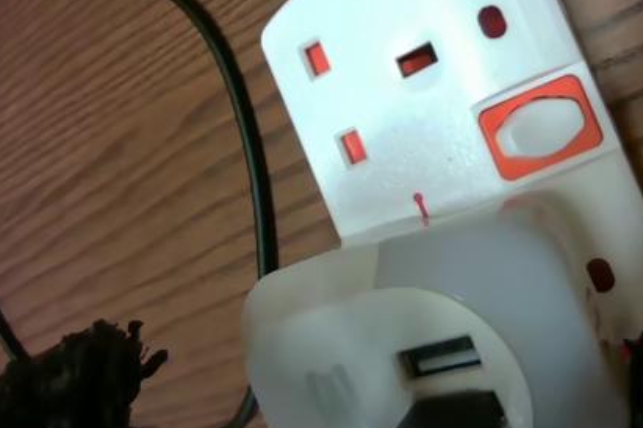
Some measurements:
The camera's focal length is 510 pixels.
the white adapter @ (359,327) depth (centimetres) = 8.3
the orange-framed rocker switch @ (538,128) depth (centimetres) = 10.1
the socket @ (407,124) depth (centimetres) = 11.0
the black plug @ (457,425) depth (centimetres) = 7.1
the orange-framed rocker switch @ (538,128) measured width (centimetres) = 2.1
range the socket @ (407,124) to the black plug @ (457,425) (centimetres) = 6.1
